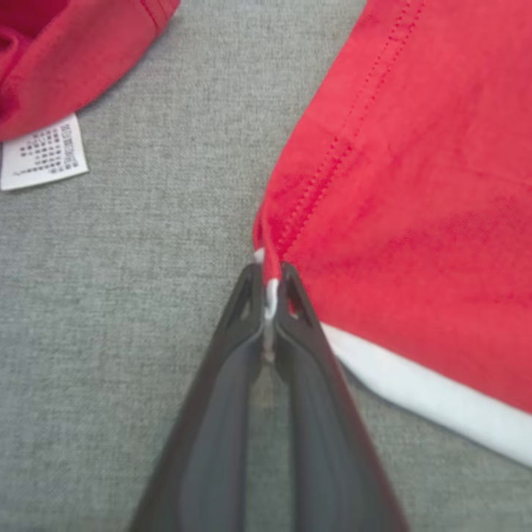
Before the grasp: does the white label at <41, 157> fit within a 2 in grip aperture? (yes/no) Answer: Yes.
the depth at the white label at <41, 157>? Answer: 11.5 cm, roughly.
